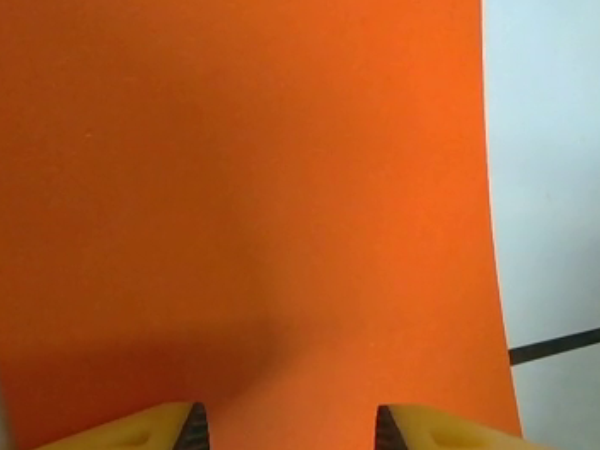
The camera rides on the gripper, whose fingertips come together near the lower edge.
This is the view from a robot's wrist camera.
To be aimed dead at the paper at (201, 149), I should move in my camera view up.
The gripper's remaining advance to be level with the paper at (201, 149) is 0.017 m.
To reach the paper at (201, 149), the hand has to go left.
